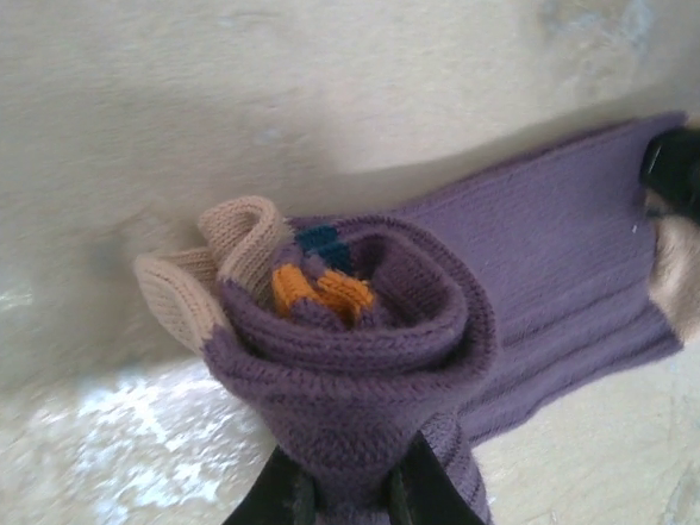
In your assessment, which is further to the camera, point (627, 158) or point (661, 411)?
point (661, 411)

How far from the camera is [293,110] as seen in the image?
106mm

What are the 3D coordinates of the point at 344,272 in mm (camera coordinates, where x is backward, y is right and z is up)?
(-95, -1, -2)

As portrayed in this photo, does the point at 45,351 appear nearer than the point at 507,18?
Yes

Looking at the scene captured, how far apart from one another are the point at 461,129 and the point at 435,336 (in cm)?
6.9

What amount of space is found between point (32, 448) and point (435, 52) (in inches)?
5.23

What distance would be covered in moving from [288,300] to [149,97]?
52mm

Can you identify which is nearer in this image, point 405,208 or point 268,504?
point 268,504

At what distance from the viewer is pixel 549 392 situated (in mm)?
157

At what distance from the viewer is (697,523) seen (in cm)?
23.1

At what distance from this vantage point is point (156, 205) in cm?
10.0

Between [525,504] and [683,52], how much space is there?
165 millimetres

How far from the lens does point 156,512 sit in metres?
0.118

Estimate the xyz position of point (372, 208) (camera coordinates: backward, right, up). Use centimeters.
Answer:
(-12.0, 0.6, 1.4)

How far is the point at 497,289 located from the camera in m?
0.132

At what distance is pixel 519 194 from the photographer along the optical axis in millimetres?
127

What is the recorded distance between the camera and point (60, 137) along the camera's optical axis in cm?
9.0
